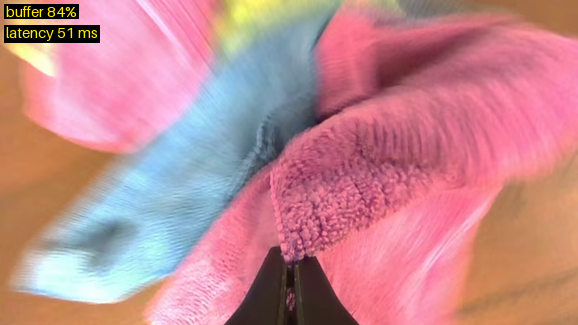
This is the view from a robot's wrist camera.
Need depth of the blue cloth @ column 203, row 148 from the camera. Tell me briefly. That's 195mm.
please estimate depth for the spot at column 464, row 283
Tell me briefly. Roughly 180mm.
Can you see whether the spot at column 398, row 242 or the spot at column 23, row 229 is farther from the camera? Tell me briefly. The spot at column 23, row 229 is more distant.
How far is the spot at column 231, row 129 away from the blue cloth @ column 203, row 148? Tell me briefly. My estimate is 23mm.
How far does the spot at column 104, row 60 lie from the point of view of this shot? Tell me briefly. Roughly 190mm.
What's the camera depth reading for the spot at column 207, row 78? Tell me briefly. Around 193mm.
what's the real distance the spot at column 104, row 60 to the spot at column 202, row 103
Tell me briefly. Approximately 69mm.
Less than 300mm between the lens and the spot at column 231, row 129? Yes
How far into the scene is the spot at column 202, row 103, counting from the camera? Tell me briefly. It's 195mm away.
